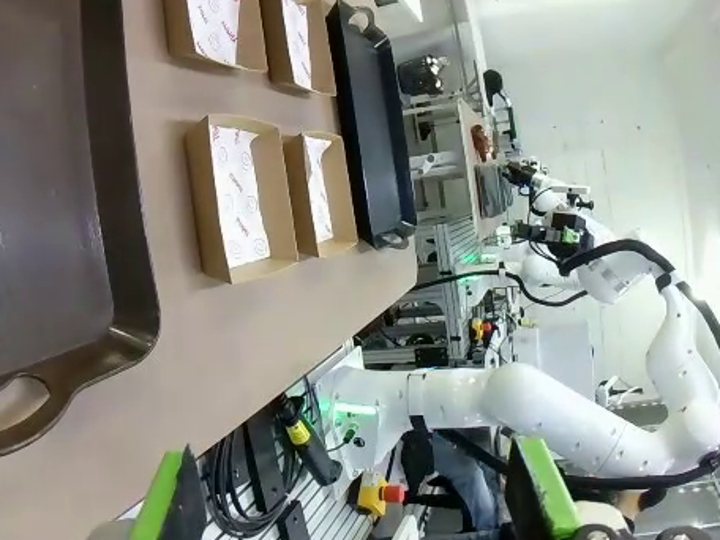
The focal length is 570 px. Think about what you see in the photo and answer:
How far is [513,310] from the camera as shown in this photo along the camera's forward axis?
3.09m

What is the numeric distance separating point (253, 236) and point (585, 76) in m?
4.33

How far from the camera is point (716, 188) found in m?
3.71

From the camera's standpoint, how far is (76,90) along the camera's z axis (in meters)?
0.34

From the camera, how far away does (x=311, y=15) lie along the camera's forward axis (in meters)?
0.75

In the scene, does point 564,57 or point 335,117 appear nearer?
point 335,117

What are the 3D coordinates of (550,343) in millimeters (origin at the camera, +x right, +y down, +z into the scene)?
(1000, 385, 2876)

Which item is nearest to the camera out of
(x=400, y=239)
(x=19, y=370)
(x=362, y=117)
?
(x=19, y=370)

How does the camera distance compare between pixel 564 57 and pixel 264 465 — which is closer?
pixel 264 465

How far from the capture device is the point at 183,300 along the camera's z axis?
0.45 m

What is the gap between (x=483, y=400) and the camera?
99.3cm

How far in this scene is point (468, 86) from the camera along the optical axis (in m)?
3.68

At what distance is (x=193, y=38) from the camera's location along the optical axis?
449 millimetres

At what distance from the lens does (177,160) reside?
0.45 m

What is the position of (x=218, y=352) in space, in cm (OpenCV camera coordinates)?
(-12.3, 7.2, 48.4)

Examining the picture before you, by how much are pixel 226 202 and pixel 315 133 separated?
20.4 cm

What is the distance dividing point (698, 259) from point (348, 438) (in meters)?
4.23

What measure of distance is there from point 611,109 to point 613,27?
0.66 m

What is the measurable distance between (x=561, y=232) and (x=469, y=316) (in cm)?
165.4

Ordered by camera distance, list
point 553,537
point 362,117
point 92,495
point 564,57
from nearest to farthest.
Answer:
point 553,537 < point 92,495 < point 362,117 < point 564,57

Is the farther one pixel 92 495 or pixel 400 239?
pixel 400 239

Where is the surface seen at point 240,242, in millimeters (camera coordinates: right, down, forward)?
(-114, -26, 537)

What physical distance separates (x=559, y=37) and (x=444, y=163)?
2.17 meters
